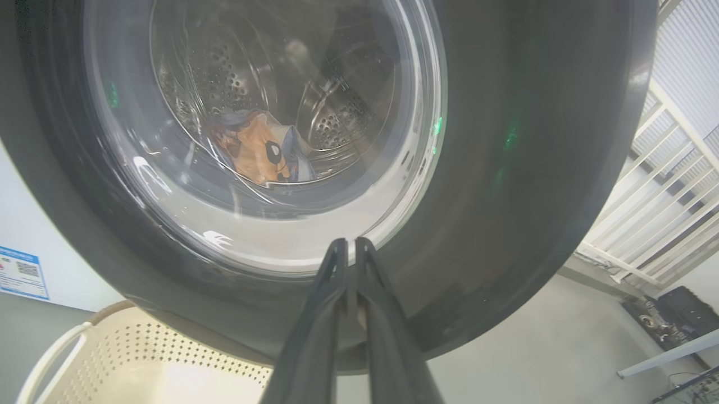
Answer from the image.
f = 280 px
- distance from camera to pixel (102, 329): 31.1 centimetres
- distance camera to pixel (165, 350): 38.2 centimetres
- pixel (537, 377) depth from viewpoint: 77.0 centimetres
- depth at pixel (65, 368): 27.3 centimetres
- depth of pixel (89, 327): 29.9 centimetres
